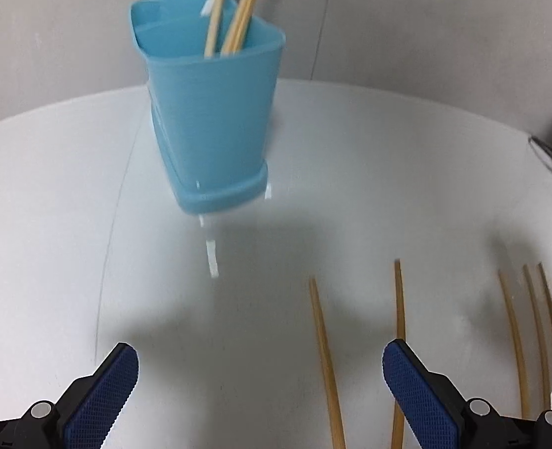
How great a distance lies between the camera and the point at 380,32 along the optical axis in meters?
0.294

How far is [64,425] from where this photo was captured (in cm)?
5.0

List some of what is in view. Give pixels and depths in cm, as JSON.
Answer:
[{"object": "blue utensil holder", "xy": [211, 120], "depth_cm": 16.5}]

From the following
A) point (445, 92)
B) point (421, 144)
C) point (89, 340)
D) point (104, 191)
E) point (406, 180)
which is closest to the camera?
point (89, 340)

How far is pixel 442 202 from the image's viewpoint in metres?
0.279

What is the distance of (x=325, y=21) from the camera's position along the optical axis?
0.284 m

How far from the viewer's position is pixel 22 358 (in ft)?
0.509

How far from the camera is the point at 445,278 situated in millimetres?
233

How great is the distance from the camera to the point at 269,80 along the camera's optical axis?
0.161 metres

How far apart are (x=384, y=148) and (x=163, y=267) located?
0.817 ft

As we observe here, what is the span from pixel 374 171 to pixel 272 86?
0.512 ft

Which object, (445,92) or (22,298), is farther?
(445,92)

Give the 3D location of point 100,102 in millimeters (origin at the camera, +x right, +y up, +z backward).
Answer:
(-212, 159, -312)

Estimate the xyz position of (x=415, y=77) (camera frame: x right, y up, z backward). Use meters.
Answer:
(0.188, 0.203, -0.348)

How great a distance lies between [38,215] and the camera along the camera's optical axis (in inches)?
8.74

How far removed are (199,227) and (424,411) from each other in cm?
20.0

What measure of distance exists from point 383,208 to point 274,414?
0.192 m

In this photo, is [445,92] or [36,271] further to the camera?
[445,92]
